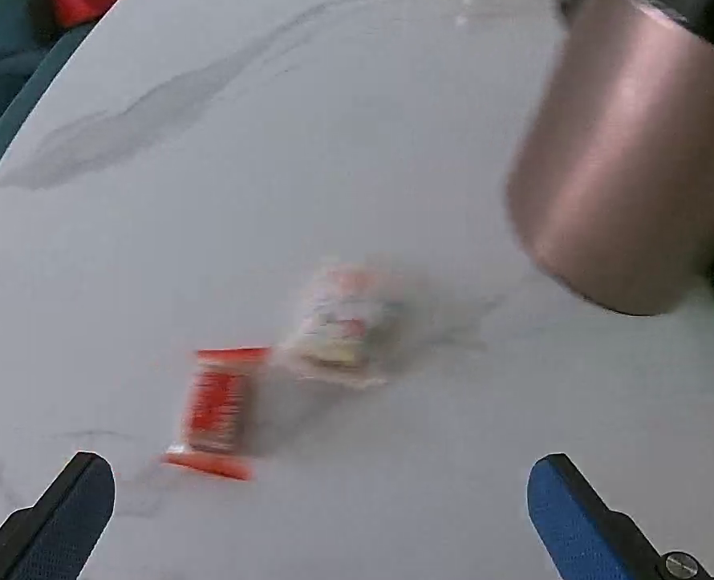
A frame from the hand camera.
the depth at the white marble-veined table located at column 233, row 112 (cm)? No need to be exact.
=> 33 centimetres.
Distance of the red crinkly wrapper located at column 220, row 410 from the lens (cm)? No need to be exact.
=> The depth is 19 centimetres.
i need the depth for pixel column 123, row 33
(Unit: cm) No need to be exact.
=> That's 41 centimetres.
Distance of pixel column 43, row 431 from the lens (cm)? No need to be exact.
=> About 19 centimetres from the camera.
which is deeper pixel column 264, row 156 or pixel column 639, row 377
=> I think pixel column 264, row 156.
